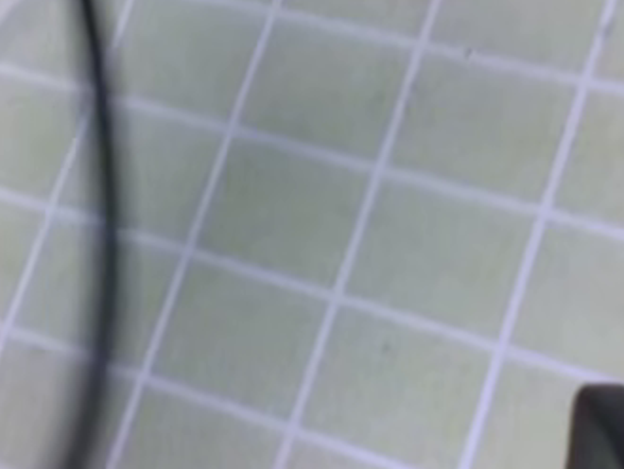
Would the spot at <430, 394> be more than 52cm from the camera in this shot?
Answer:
No.
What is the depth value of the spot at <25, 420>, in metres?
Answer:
0.33m.
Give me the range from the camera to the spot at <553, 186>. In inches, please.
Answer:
13in.
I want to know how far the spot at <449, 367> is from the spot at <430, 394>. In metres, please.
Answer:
0.01m.
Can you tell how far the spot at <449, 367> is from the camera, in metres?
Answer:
0.32m.
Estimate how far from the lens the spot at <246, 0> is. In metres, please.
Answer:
0.35m.
